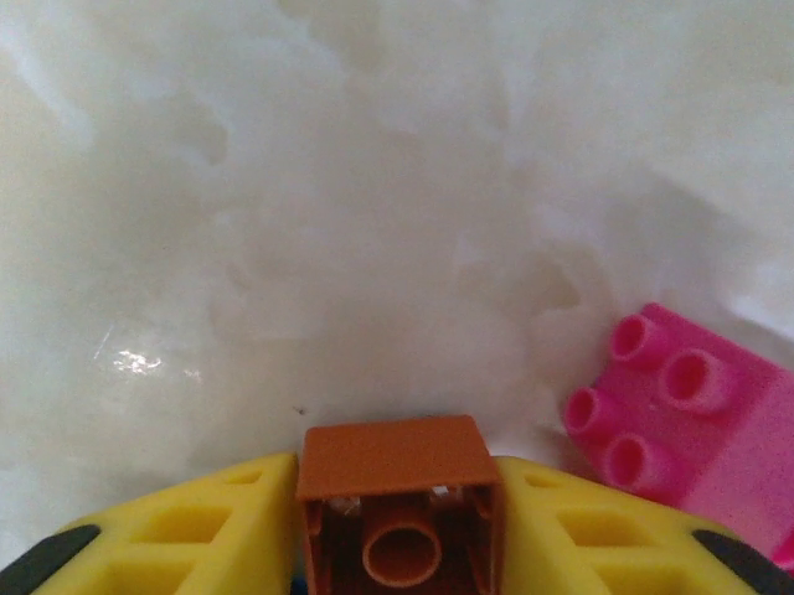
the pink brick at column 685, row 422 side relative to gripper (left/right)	Right
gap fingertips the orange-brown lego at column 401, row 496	0.4 in
